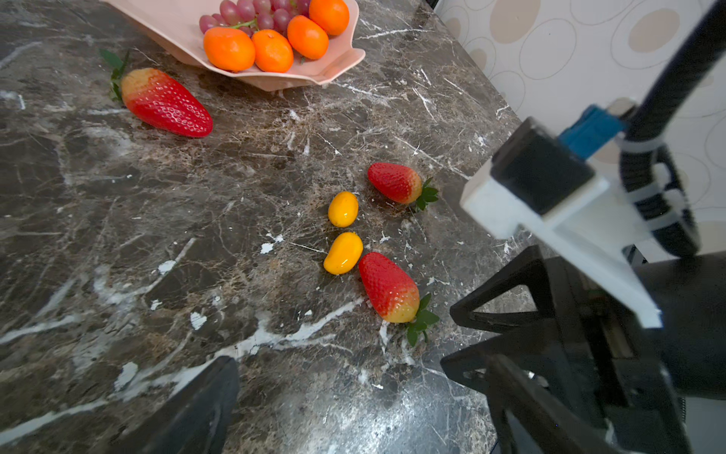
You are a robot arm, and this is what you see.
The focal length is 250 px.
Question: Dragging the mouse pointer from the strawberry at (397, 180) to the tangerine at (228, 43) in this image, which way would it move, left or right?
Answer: left

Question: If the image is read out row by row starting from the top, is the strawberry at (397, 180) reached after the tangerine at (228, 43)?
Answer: yes

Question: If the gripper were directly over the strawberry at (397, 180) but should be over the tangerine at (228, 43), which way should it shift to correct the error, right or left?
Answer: left

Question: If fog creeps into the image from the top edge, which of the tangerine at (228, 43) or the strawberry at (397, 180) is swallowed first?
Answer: the tangerine

